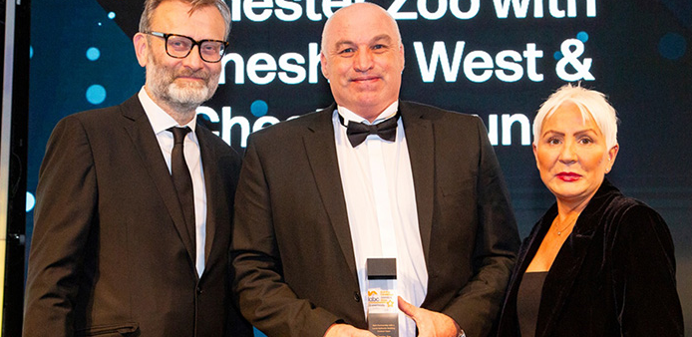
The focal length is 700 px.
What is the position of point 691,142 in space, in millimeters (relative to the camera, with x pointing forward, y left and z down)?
(4272, -2089, -160)

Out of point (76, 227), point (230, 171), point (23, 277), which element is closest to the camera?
point (76, 227)

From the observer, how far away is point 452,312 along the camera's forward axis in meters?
2.50

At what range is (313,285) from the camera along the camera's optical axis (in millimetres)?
2599

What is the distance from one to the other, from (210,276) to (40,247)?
62 centimetres

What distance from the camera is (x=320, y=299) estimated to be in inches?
102

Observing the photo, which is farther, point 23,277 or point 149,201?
point 23,277

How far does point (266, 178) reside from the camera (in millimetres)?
2739

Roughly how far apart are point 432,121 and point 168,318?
4.17 ft

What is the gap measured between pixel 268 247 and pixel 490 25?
7.99 ft

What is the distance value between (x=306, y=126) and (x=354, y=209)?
412 millimetres

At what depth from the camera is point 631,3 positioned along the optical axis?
14.3 feet

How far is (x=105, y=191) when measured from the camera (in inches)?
101

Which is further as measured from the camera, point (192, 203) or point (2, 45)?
point (2, 45)

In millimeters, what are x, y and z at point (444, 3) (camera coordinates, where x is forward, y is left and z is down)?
(4439, -619, -1041)

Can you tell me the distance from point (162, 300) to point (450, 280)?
1064 mm

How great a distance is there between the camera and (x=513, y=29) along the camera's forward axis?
4.40 m

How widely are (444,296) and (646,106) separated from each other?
2400 millimetres

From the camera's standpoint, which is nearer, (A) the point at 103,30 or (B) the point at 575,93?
(B) the point at 575,93

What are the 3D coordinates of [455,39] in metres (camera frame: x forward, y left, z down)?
(4.42, -0.69, -0.81)

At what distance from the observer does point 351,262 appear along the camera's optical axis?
2.54 m

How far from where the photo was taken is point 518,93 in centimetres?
436

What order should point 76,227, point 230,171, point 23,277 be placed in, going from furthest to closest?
point 23,277 → point 230,171 → point 76,227
